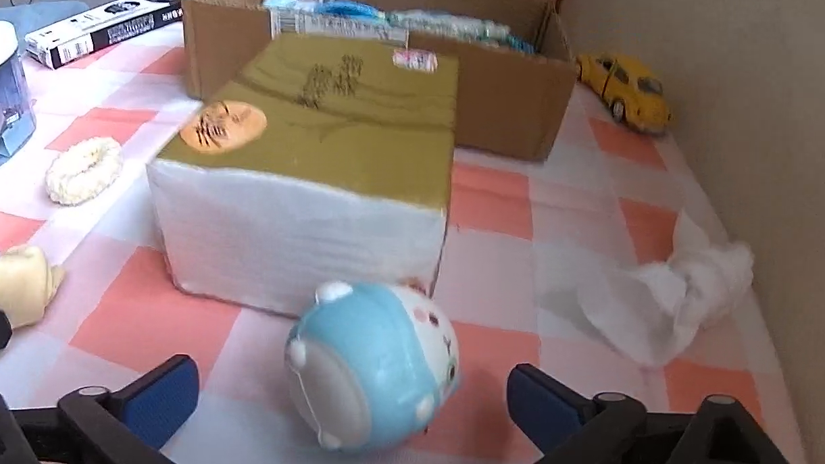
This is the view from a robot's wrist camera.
To stack the yellow toy car on top of the blue plush toy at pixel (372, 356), which way across the picture must the yellow toy car be moved, left or right?
Options: right | left
left
If the left arm grips the cardboard box at pixel (312, 170) across its width and the right arm grips the blue plush toy the same way, which arm's gripper is open narrower, left arm or right arm?
Options: right arm | left arm
right arm
In a smallest-to-largest lineup, would putting the cardboard box at pixel (312, 170) after the cream scrunchie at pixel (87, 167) be a mistake?
Options: no | yes
no
If the yellow toy car and the blue plush toy were towed in a line straight toward the camera, would the blue plush toy be in front?
Options: no | yes
yes
Suppose the blue plush toy gets carried past the yellow toy car to its far side. Would it go right or left across the image?
Options: left | right
right
If the image is split into two equal columns numbered 0 and 1 from the left, which holds the cream scrunchie, column 0 or column 1?
Options: column 0 | column 1
column 0
